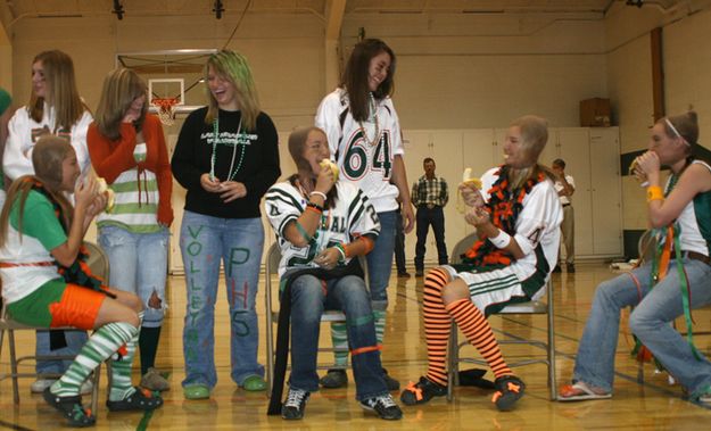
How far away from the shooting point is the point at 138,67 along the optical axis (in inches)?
508

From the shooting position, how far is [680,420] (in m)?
3.07

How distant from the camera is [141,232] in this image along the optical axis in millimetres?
3672

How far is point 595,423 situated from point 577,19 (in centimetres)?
1231

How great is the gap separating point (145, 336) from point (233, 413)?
2.42 ft

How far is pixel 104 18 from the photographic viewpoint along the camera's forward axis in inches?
521

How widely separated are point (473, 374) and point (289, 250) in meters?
1.04

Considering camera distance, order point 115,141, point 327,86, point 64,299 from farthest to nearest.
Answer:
point 327,86 > point 115,141 > point 64,299

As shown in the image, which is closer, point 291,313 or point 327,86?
point 291,313

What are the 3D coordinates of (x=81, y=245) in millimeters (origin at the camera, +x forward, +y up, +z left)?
(3293, -117, 1089)

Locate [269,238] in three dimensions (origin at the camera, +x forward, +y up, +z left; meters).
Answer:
(12.65, -0.35, 1.32)

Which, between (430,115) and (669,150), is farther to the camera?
(430,115)

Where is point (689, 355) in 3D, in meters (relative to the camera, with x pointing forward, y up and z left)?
(3.38, -0.57, -1.36)

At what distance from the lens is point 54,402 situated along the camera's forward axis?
3105mm

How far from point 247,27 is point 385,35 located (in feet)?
7.46

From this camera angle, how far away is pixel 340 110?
12.7 ft

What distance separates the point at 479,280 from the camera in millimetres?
3400

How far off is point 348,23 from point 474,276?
10.9 metres

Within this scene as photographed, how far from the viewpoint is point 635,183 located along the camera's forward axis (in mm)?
13477

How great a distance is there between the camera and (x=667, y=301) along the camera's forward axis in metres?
3.39

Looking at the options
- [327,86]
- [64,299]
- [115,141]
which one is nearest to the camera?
[64,299]

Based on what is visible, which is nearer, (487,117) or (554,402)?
(554,402)

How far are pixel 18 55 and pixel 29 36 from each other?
332 mm
